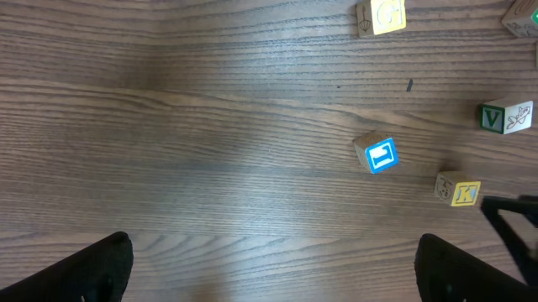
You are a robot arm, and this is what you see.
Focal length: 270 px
- in-plane offset from the gripper axis to the bright yellow cube at (380,16): Right 9.5 cm / up 7.4 cm
- the bright yellow cube at (380,16) depth: 23.3 cm
